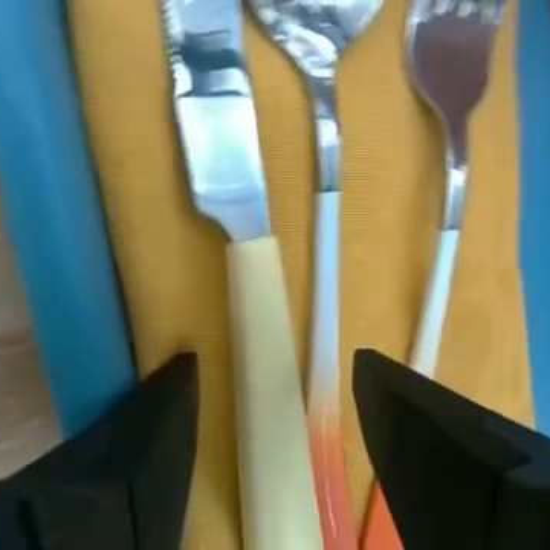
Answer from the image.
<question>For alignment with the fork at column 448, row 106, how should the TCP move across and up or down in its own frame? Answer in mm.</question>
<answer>Right: 44 millimeters, then up: 54 millimeters</answer>
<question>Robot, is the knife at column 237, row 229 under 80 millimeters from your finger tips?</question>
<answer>Yes</answer>
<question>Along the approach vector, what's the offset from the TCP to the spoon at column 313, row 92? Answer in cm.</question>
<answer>Roughly 1.1 centimeters</answer>
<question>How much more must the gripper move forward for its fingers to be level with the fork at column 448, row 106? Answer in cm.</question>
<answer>Roughly 3.0 centimeters</answer>
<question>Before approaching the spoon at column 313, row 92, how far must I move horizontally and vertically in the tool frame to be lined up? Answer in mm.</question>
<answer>Right: 8 millimeters, then up: 57 millimeters</answer>
